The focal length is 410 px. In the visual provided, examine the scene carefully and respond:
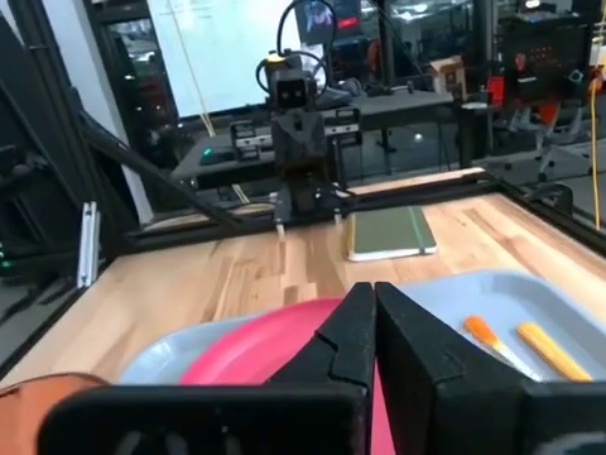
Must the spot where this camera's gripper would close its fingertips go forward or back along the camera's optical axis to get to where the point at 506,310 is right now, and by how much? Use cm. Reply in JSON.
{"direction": "forward", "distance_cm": 31.2}

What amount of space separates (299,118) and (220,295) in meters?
0.262

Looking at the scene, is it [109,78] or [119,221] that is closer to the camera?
[119,221]

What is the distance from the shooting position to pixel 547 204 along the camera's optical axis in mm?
623

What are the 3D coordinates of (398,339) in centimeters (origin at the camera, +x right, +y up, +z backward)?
(1.8, -2.1, -7.6)

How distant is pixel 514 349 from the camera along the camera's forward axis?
0.365 meters

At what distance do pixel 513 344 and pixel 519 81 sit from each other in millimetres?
2035

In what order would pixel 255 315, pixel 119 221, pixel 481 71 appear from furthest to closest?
pixel 481 71
pixel 119 221
pixel 255 315

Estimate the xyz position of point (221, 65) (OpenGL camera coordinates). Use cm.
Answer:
(-58.2, 117.1, -301.5)

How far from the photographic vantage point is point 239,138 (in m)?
0.588

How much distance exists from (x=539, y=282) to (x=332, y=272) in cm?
26.1

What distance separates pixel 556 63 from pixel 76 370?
7.835 ft

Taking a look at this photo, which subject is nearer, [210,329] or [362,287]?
[362,287]

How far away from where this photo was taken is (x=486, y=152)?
3.507 metres

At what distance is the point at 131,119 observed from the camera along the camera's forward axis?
3.507 meters

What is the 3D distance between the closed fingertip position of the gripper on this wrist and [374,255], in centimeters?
48.3

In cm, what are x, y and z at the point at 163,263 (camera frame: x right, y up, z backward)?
(-23.0, -6.0, -70.4)

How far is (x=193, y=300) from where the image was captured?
0.570m

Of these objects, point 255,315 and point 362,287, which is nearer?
point 362,287

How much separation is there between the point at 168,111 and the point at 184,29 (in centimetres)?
71.0

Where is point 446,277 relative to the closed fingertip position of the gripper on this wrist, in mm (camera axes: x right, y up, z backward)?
(147, -39, -357)

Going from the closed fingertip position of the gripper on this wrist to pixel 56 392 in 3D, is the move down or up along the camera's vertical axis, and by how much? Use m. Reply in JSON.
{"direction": "down", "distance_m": 0.058}

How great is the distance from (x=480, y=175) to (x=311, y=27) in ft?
2.605

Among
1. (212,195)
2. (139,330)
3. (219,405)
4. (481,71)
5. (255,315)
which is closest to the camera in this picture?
(219,405)

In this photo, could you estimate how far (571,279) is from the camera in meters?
0.451

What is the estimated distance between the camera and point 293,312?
0.432 metres

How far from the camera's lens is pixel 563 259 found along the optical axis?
493 millimetres
